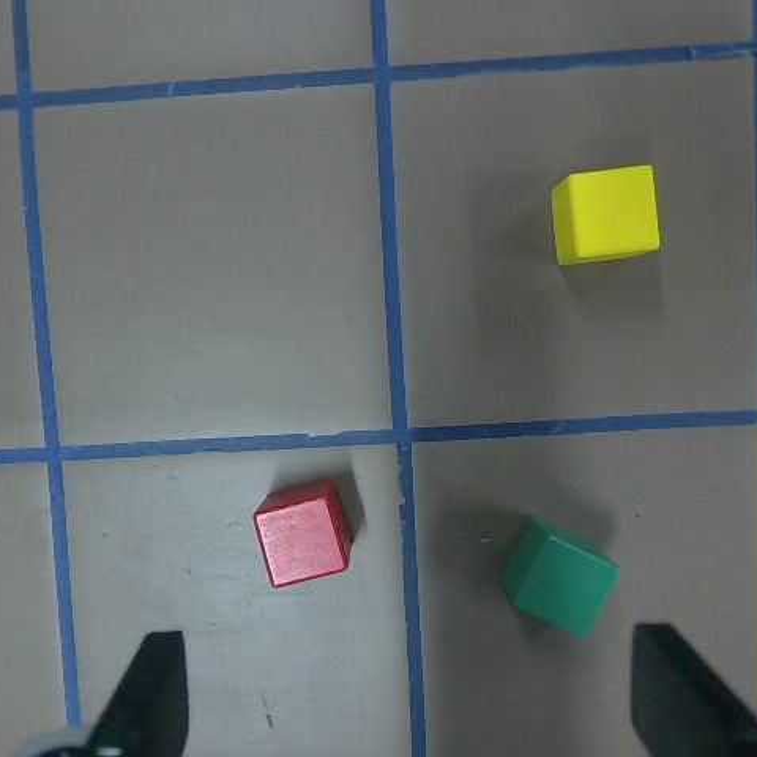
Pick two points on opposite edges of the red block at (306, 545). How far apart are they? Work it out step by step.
True size ≈ 5.9 cm
Endpoints: (292, 488), (314, 577)
Size in pixels = √((314 - 292)² + (577 - 488)²) = 92 px
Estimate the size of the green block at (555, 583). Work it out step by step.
True size ≈ 5.4 cm
Endpoints: (539, 616), (579, 537)
Size in pixels = √((579 - 539)² + (616 - 537)²) = 89 px
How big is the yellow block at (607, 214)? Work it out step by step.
True size ≈ 5.9 cm
Endpoints: (554, 221), (656, 208)
Size in pixels = √((656 - 554)² + (221 - 208)²) = 103 px
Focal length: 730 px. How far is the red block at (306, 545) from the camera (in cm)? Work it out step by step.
Distance from the camera = focal length · true size / size in pixels = 730 · 5.9 / 92 = 46.8 cm
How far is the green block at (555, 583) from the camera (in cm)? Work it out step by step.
Distance from the camera = focal length · true size / size in pixels = 730 · 5.4 / 89 = 44.3 cm
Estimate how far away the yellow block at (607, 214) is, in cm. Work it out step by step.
Distance from the camera = focal length · true size / size in pixels = 730 · 5.9 / 103 = 41.8 cm
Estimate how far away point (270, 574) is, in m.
0.45
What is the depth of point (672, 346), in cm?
47.8
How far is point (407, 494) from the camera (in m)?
0.49
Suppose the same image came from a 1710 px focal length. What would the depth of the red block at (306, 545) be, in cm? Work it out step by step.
Distance from the camera = focal length · true size / size in pixels = 1710 · 5.9 / 92 = 109.7 cm
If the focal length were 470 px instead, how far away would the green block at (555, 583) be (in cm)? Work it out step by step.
Distance from the camera = focal length · true size / size in pixels = 470 · 5.4 / 89 = 28.5 cm
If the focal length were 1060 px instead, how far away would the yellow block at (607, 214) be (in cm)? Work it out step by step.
Distance from the camera = focal length · true size / size in pixels = 1060 · 5.9 / 103 = 60.7 cm
